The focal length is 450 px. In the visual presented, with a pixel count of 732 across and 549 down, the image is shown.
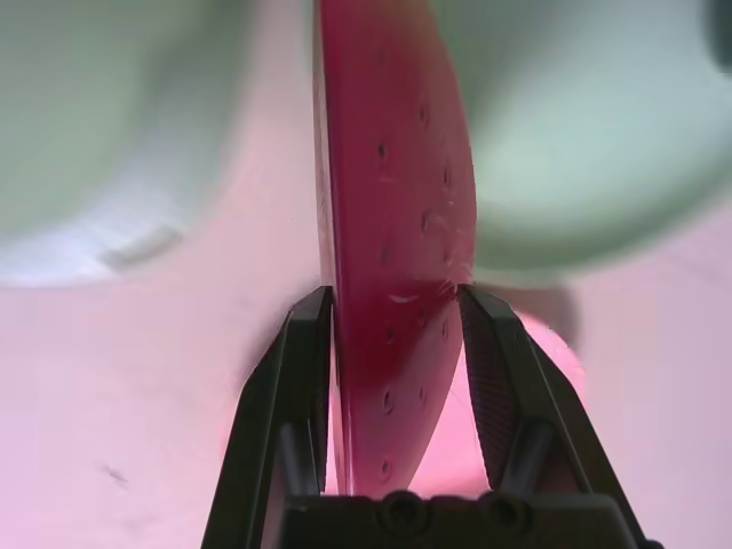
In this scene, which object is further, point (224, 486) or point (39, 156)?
point (39, 156)

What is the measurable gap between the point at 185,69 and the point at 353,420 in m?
0.117

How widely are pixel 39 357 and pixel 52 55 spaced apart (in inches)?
5.39

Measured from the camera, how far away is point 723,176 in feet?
0.598

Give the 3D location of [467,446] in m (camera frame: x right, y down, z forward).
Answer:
(0.067, 0.108, 0.279)

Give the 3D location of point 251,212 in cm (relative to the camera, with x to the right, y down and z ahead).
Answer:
(-4.2, -2.4, 17.5)

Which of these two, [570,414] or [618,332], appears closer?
[570,414]

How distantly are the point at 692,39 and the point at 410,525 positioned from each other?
0.185 m

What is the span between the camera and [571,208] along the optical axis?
0.188 m

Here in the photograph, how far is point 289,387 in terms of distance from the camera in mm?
85

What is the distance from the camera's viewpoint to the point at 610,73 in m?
0.159

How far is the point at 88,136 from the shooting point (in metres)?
0.148

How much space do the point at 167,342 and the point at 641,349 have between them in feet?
0.856

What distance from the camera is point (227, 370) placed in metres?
0.225

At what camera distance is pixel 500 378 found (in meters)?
0.091

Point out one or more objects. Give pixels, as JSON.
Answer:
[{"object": "red watermelon wedge", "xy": [395, 229]}]

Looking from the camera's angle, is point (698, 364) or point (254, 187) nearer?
point (254, 187)

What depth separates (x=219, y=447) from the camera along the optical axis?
26.2 centimetres
